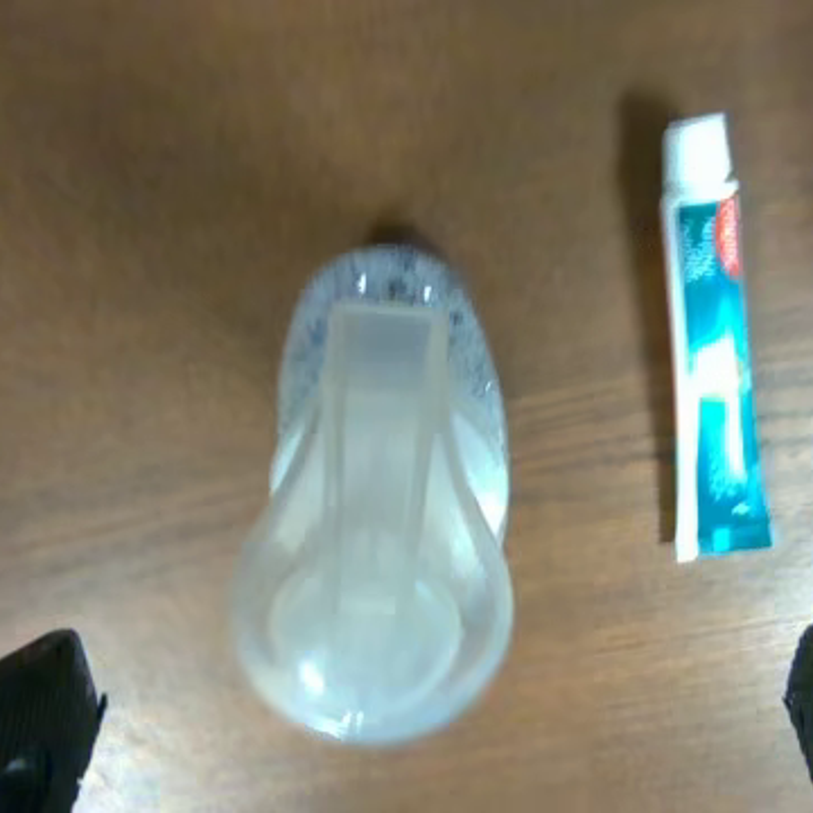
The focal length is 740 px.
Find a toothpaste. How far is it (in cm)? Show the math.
Pixel: (723, 520)
Opposite edges: (683, 121), (724, 551)
Apparent span = √((724 − 683)² + (551 − 121)²) = 432 px
True span ≈ 14.4 cm
Distance from the camera = focal length × true span / apparent span = 740 × 14.4 / 432 = 24.7 cm
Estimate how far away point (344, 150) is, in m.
0.23
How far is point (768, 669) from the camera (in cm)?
28.0
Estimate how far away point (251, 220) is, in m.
0.24
